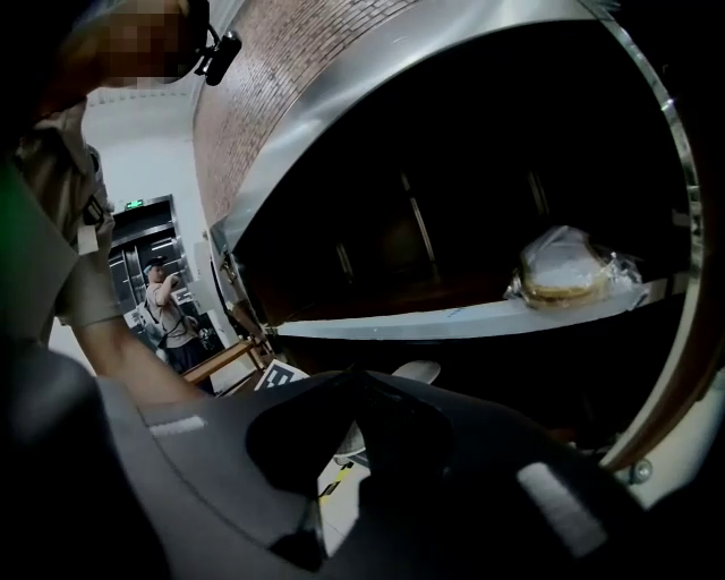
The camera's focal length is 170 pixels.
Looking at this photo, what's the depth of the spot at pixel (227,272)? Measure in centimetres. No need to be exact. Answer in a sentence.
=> Looking through the camera, the spot at pixel (227,272) is about 52 centimetres away.
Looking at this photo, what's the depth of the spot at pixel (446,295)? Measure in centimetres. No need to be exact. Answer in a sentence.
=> Looking through the camera, the spot at pixel (446,295) is about 23 centimetres away.
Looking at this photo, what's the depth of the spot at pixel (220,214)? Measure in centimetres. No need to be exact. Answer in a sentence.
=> Looking through the camera, the spot at pixel (220,214) is about 181 centimetres away.
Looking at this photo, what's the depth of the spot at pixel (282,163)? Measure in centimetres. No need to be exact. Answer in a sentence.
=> Looking through the camera, the spot at pixel (282,163) is about 18 centimetres away.
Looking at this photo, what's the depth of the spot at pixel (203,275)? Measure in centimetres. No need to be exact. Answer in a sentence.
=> Looking through the camera, the spot at pixel (203,275) is about 177 centimetres away.
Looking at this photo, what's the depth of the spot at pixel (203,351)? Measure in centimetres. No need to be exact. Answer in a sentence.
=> Looking through the camera, the spot at pixel (203,351) is about 138 centimetres away.
